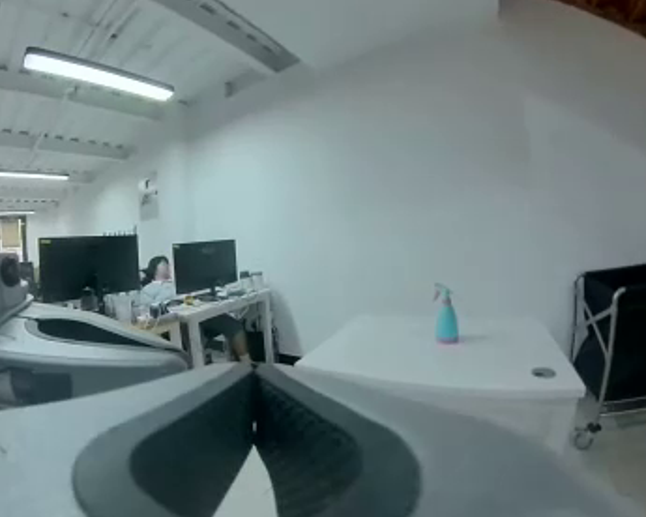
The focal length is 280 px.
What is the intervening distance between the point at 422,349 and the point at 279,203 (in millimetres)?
1727

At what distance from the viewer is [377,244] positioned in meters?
2.043

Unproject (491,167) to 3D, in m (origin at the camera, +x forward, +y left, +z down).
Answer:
(1.659, -1.072, -0.531)

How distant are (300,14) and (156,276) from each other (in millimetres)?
2405

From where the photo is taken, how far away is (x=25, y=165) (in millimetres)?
2789

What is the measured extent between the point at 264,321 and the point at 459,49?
2.482 metres

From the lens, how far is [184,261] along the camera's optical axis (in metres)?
1.792

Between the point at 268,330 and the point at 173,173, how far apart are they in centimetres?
192.8

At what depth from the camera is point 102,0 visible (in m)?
1.016

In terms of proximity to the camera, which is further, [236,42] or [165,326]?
[236,42]

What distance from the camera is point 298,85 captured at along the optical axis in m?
2.115

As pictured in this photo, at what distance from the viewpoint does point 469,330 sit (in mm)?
1081

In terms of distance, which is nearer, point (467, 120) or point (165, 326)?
point (165, 326)

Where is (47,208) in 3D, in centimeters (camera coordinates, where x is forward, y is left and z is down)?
(336.3, 464.6, -73.1)

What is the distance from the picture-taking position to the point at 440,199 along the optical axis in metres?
1.817

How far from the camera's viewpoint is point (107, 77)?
52.63 inches

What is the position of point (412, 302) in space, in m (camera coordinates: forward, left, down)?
(1.984, -0.619, 0.305)

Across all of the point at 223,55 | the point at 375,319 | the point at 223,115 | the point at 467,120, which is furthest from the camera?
the point at 223,115

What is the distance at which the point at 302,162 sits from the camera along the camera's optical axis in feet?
7.234

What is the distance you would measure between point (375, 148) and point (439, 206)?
1.942 feet

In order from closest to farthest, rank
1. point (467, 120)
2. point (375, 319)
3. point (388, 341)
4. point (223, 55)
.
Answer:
point (388, 341), point (375, 319), point (467, 120), point (223, 55)

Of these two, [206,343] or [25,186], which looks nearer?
[206,343]

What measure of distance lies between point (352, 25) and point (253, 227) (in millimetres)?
1801
